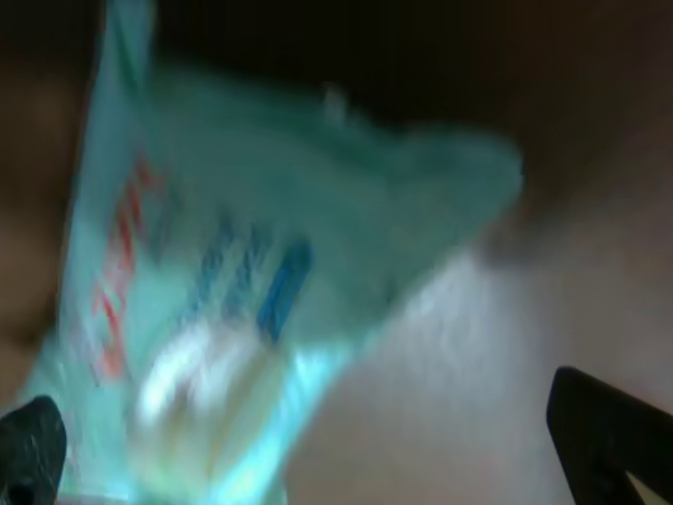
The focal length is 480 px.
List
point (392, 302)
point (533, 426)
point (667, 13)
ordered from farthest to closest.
point (533, 426)
point (392, 302)
point (667, 13)

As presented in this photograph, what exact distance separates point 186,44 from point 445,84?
5.3cm

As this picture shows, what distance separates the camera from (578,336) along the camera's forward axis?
129mm

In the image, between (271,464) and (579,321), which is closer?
(579,321)

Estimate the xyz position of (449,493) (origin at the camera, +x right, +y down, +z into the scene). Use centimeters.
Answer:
(3.6, 7.8, 15.9)

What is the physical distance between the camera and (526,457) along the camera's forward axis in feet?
0.49

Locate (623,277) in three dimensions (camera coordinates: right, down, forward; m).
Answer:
(0.068, 0.006, 0.121)

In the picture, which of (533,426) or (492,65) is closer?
(492,65)

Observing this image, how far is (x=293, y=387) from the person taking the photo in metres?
0.13

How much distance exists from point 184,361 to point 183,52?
78 mm

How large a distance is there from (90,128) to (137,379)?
0.230 ft

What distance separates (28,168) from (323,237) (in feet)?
0.23

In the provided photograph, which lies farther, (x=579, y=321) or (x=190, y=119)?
(x=579, y=321)

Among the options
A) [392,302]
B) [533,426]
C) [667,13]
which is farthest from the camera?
[533,426]

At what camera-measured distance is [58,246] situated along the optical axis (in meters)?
0.12

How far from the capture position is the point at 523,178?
4.22 inches

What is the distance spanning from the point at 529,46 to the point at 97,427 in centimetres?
15.1

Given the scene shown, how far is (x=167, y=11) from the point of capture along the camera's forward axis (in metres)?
0.09

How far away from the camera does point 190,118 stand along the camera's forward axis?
0.10 meters

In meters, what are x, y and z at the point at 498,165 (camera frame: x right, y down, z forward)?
(0.034, -0.018, 0.104)

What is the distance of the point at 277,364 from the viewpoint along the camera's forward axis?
4.99 inches

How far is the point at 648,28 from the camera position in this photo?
94 mm

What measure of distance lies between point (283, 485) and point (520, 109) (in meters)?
0.13
